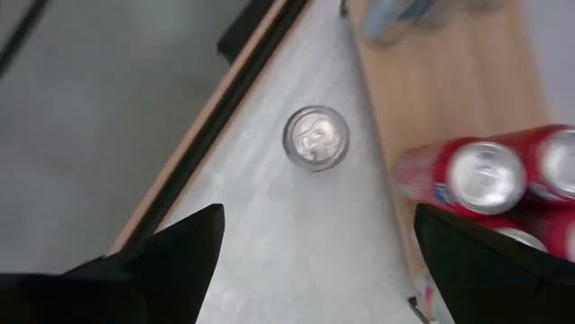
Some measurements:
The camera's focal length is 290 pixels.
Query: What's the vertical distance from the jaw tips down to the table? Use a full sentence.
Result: The fingertips are 10.9 inches off the table.
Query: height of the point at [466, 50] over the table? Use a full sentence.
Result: Relative to the table, the height of the point at [466, 50] is 1.7 inches.
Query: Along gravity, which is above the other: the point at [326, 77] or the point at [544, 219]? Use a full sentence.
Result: The one that's higher is the point at [544, 219].
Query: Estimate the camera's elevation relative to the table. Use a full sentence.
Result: The camera is 15.2 inches above the table.
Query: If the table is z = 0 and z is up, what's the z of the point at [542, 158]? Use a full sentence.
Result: The point at [542, 158] is 6.4 inches above the table.
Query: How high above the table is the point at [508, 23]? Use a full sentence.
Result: Relative to the table, the height of the point at [508, 23] is 1.7 inches.
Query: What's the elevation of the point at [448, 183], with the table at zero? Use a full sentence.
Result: Relative to the table, the height of the point at [448, 183] is 6.3 inches.
